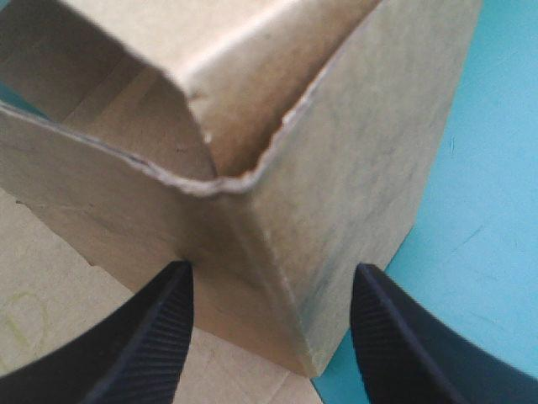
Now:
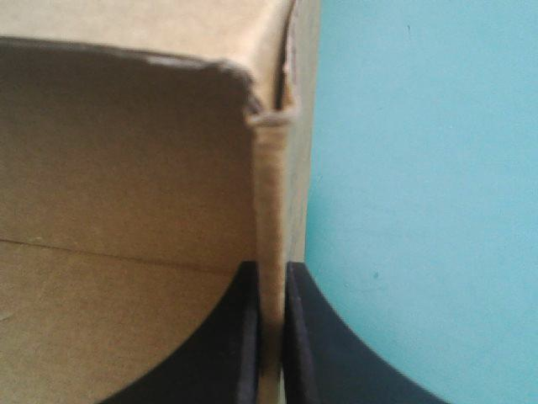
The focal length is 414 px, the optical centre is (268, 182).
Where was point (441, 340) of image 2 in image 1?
out of view
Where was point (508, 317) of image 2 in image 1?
out of view
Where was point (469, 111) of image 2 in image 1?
out of view
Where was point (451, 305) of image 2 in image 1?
out of view
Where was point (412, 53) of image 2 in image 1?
out of view
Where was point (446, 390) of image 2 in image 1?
out of view
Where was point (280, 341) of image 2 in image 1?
on the gripper
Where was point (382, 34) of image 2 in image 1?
out of view
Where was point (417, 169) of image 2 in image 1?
out of view
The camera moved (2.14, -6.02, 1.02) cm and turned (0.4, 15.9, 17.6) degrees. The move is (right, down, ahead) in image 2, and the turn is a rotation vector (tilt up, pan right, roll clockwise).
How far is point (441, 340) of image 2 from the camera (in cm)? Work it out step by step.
Same point in image 1: out of view, so can't triangulate
Estimated depth: about 23.0 cm
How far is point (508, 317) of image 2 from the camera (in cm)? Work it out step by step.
Same point in image 1: out of view, so can't triangulate
Estimated depth: about 22.9 cm
